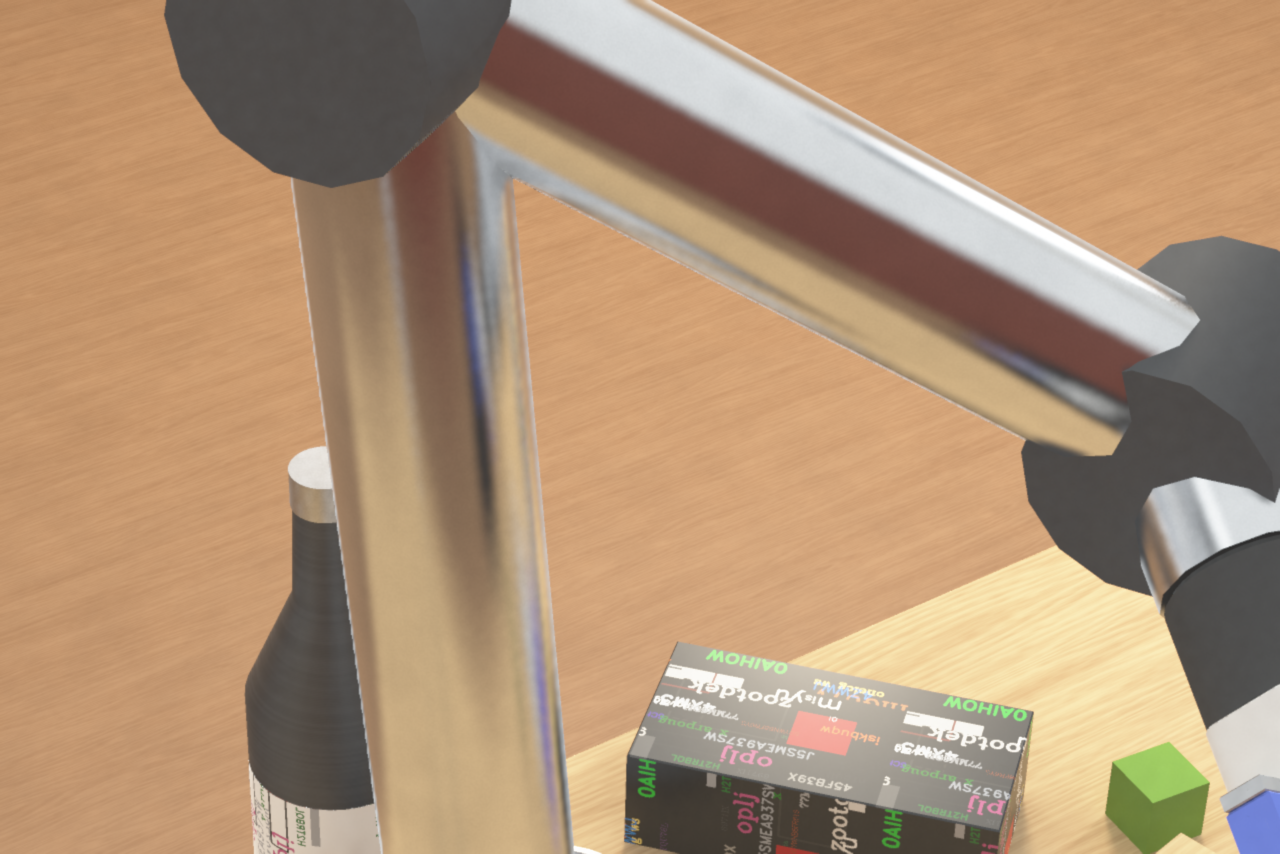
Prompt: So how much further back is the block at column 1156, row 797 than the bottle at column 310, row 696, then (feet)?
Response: 0.7ft

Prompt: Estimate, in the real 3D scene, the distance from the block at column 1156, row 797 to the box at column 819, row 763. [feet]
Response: 0.5ft

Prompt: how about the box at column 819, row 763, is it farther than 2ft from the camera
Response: yes

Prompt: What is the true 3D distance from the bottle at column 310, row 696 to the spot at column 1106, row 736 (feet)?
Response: 1.6ft

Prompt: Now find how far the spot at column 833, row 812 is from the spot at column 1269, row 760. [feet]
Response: 1.5ft

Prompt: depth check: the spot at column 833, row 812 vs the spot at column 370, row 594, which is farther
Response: the spot at column 833, row 812

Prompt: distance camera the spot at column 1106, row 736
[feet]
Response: 5.3ft

